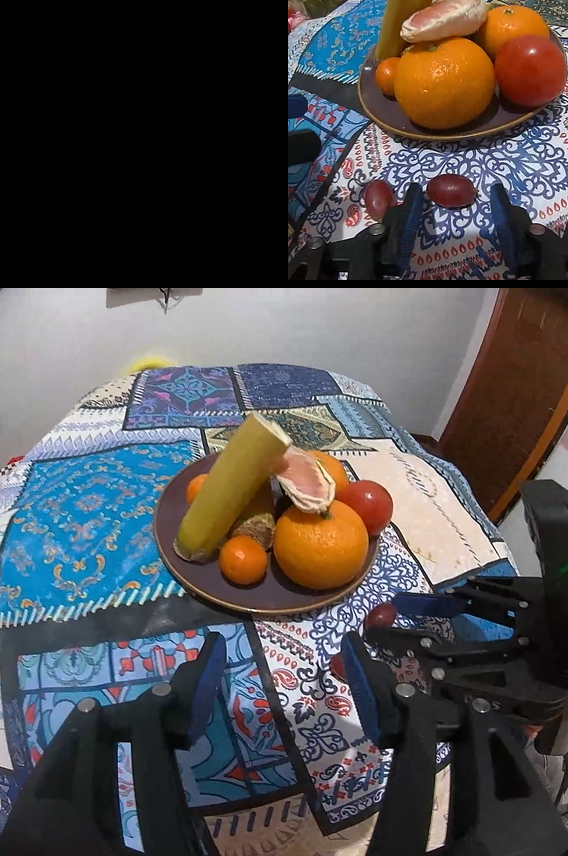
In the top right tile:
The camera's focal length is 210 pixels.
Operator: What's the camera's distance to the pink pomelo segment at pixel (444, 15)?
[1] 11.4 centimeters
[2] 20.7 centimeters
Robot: 1
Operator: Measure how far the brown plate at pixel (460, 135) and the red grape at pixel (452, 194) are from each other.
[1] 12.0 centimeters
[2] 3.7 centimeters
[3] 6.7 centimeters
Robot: 2
